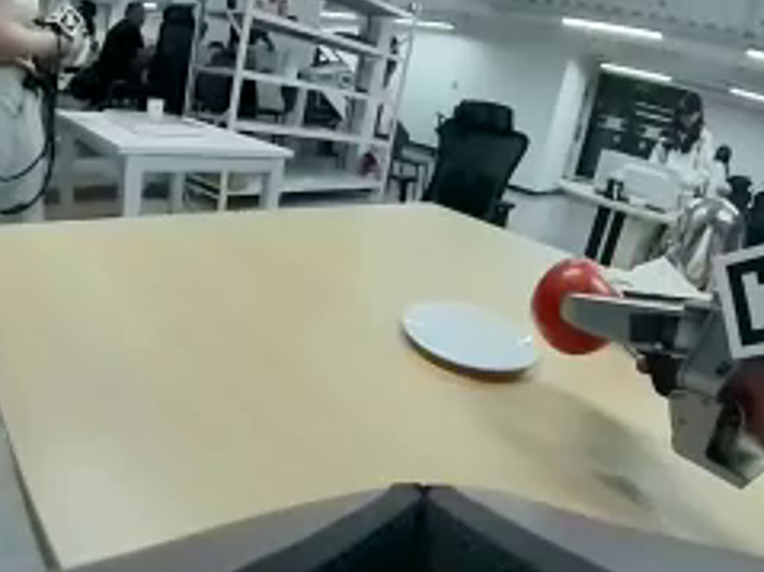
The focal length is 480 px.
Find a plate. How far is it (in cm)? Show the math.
Pixel: (465, 337)
Edges: (403, 316), (534, 360)
Size in the image = √((534 - 403)² + (360 - 316)²) = 138 px
True size ≈ 14.7 cm
Distance = focal length · true size / size in the image = 480 · 14.7 / 138 = 51.1 cm
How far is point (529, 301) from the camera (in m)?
0.684
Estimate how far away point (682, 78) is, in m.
4.893
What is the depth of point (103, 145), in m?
1.198
